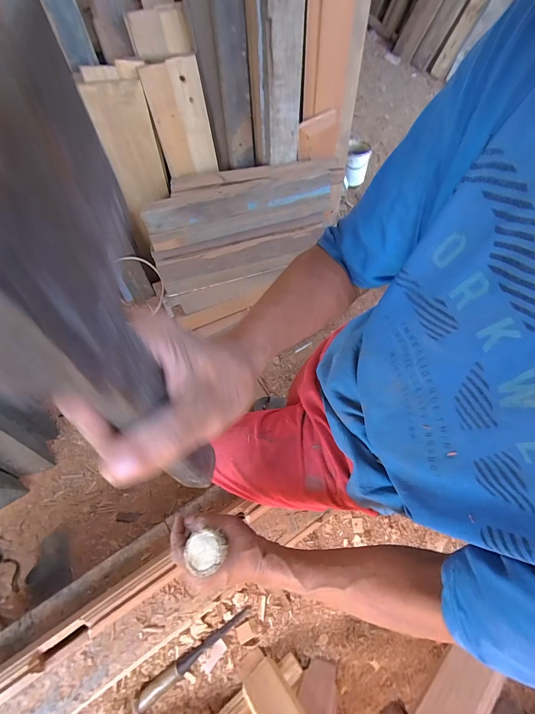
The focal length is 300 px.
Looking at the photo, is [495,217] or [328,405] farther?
[328,405]

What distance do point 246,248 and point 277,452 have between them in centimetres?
88.9

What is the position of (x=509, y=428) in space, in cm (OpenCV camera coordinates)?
(17.5, 5.2, 21.6)

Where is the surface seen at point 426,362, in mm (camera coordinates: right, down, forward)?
(160, 6, 303)

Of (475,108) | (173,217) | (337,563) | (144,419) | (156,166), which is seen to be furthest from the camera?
(156,166)

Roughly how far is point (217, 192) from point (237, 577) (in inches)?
44.52

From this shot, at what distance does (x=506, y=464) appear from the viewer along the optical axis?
0.225m

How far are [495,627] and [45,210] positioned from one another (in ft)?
5.687

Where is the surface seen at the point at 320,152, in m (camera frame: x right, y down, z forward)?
(0.239, -0.923, 1.406)

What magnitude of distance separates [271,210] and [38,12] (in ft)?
2.528

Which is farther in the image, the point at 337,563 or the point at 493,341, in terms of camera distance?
the point at 337,563

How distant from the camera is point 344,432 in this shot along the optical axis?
44.1cm

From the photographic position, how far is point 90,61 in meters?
0.912

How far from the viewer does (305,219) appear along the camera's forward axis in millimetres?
1178

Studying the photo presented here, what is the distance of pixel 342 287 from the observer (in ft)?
1.110

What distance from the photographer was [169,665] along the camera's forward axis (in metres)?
0.713

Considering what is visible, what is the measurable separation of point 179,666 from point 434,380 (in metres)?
0.906

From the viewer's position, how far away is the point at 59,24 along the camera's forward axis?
86.1cm

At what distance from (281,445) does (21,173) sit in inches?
57.73

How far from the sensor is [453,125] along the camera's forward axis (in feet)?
0.689

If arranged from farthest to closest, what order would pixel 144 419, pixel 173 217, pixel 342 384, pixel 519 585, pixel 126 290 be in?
pixel 126 290, pixel 173 217, pixel 342 384, pixel 519 585, pixel 144 419

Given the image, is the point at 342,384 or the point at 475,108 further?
the point at 342,384

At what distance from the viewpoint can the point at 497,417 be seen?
8.89 inches
